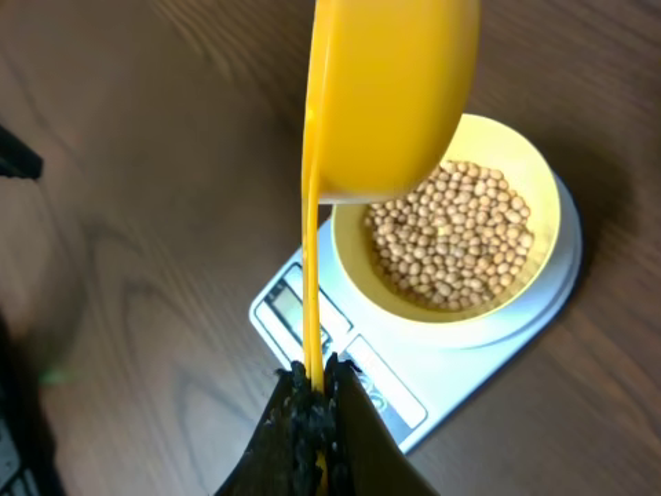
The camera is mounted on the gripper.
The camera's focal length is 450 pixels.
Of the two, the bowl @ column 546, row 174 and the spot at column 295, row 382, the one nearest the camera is the spot at column 295, row 382.
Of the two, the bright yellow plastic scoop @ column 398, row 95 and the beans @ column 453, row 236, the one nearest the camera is the bright yellow plastic scoop.
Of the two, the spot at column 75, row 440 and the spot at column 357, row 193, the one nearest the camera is the spot at column 357, row 193.
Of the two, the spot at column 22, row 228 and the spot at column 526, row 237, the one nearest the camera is the spot at column 526, row 237.
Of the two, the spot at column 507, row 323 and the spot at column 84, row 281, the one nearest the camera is the spot at column 507, row 323.
